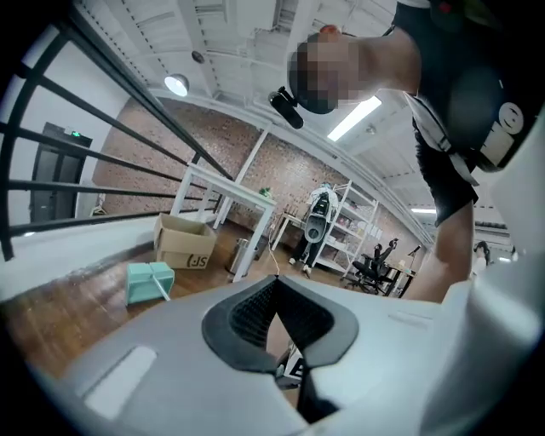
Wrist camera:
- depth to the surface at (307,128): 223.7 centimeters
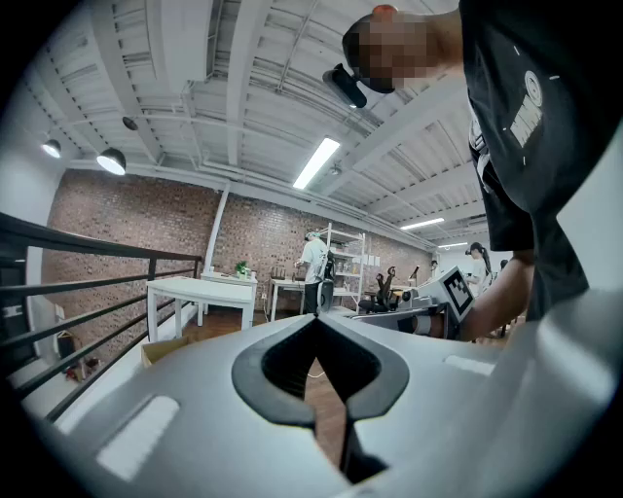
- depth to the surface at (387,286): 227.9 centimeters
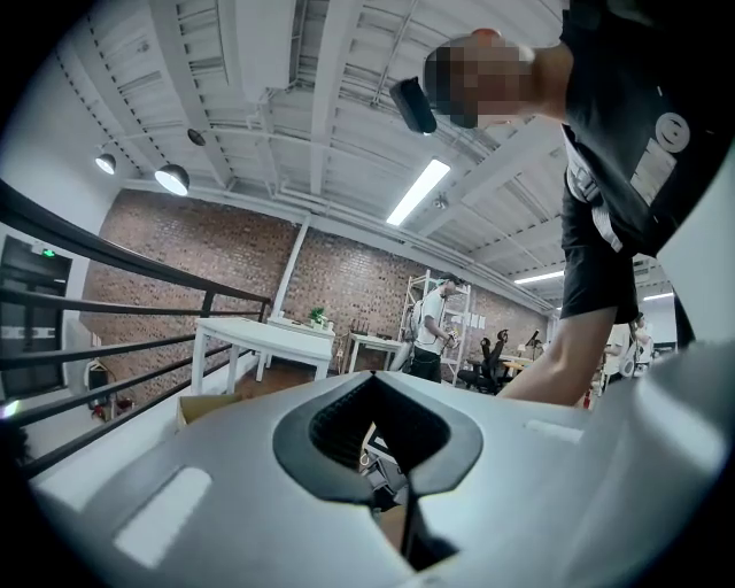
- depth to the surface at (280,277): 243.7 centimeters
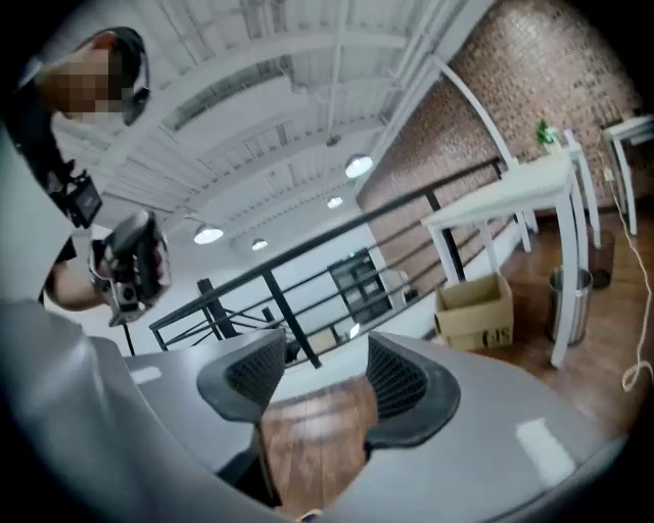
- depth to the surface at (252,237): 435.5 centimeters
